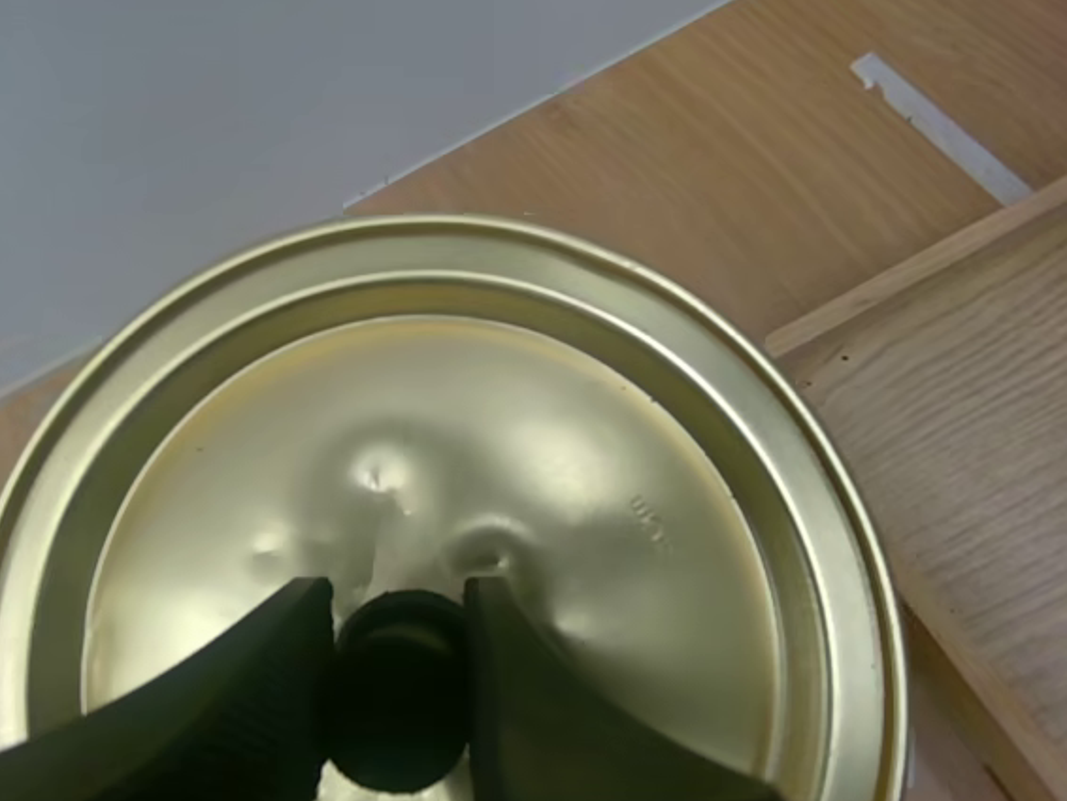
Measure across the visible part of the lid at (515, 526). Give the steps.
Physical span ≈ 16.3 cm
Endpoints: (21, 461), (884, 575)
Span in pixels = √((884 − 21)² + (575 − 461)²) = 870 px
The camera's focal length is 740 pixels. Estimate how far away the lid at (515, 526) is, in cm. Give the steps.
Depth = focal length × physical span / span in pixels = 740 × 16.3 / 870 = 13.9 cm
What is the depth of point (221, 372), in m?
0.149
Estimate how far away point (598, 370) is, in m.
0.145
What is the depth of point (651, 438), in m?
0.142
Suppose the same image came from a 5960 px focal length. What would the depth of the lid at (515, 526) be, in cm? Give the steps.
Depth = focal length × physical span / span in pixels = 5960 × 16.3 / 870 = 111.7 cm
